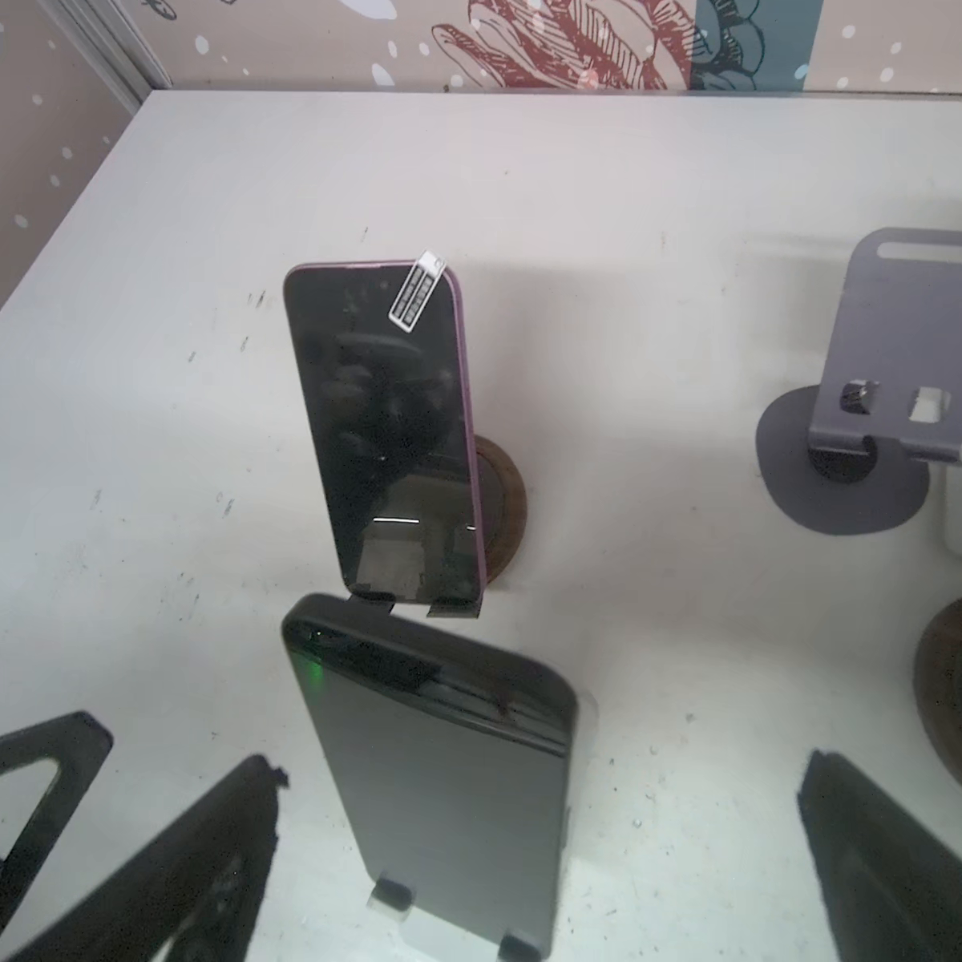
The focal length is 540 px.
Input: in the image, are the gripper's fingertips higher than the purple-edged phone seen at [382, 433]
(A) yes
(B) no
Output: (B)
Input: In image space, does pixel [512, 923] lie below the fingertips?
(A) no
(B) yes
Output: (B)
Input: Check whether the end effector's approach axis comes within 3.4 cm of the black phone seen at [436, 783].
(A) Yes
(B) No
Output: (B)
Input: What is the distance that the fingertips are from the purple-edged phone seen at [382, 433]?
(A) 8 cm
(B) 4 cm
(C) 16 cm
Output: (C)
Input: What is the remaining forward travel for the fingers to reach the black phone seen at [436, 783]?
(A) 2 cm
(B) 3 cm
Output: (B)
